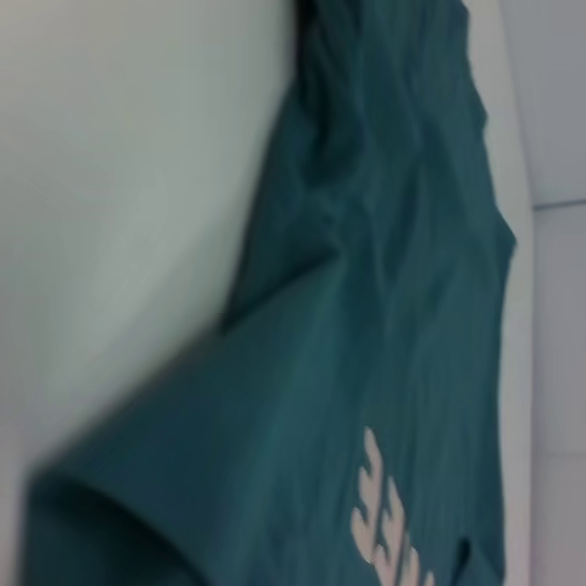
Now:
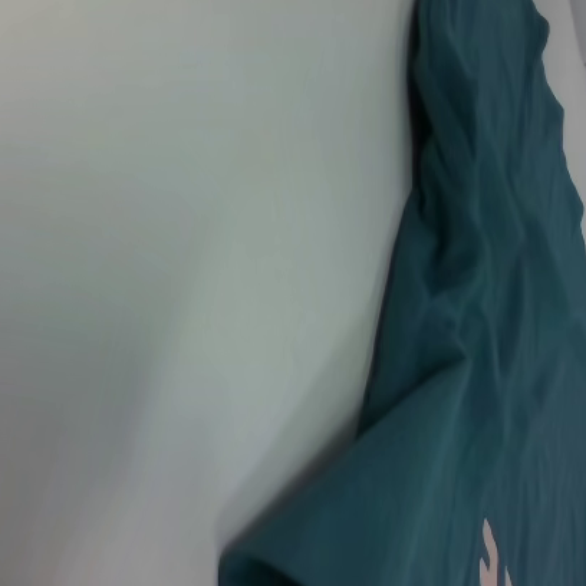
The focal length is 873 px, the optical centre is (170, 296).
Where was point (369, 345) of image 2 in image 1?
[237, 242]
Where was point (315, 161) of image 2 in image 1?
[169, 27]
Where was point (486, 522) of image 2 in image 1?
[368, 430]
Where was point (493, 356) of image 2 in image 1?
[376, 258]
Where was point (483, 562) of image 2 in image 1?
[363, 471]
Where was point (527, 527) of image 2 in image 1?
[415, 435]
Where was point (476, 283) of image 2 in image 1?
[357, 177]
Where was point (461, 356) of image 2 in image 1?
[336, 252]
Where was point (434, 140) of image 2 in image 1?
[317, 19]
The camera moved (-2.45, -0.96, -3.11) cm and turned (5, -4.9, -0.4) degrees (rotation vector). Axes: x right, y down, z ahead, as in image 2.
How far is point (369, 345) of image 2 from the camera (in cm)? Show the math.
Same point in image 1: (237, 242)
Lens distortion: small
Without the rotation = (237, 242) rotated by (-5, 4.9, 0.4) degrees = (313, 319)
Parallax in x = 313 - 369 = -56 px
Pixels from centre = 313 - 170 = 143 px
Depth = (focal length * move right - pixels from centre * move ahead) / parallax = (873 * (-2.45) - 143 * (-3.11)) / (-56) = (-2138.85 - (-444.73)) / (-56) = -1694.12 / (-56) = 30.3 cm
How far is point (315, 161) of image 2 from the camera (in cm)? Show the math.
Same point in image 1: (169, 27)
Lens distortion: small
Without the rotation = (169, 27) rotated by (-5, 4.9, 0.4) degrees = (245, 108)
Parallax in x = 245 - 315 = -70 px
Pixels from centre = 245 - 170 = 75 px
Depth = (focal length * move right - pixels from centre * move ahead) / parallax = (873 * (-2.45) - 75 * (-3.11)) / (-70) = (-2138.85 - (-233.25)) / (-70) = -1905.6 / (-70) = 27.2 cm
